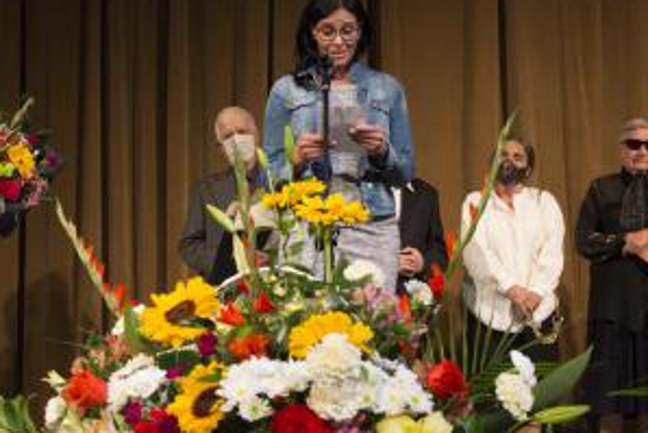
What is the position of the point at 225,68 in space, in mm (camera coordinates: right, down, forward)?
(-448, -672, 6353)

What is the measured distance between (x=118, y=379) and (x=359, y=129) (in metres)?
1.49

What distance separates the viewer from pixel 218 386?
5.81 ft

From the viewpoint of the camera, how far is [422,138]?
6091 mm

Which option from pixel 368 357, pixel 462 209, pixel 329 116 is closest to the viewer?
pixel 368 357

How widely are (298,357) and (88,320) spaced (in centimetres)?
470

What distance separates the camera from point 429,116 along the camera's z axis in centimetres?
611

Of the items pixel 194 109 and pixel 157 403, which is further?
pixel 194 109

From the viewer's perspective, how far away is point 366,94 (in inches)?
136

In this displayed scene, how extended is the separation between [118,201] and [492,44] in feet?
6.06

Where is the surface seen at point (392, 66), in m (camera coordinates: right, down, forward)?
(0.31, -0.67, 6.15)

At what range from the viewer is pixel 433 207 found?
210 inches

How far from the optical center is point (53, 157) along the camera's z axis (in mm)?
3804

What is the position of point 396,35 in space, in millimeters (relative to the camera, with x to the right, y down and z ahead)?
(326, -802, 6154)

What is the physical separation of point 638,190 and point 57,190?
2.87 meters

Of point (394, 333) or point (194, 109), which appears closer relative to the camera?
point (394, 333)

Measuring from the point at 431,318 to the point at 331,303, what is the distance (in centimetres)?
19

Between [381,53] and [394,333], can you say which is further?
[381,53]

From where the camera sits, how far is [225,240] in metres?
5.02

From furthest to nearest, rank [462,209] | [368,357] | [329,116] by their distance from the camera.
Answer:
1. [462,209]
2. [329,116]
3. [368,357]

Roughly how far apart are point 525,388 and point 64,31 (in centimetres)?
511

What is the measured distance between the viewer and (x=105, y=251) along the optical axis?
6424mm

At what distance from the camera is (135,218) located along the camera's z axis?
6.42 metres
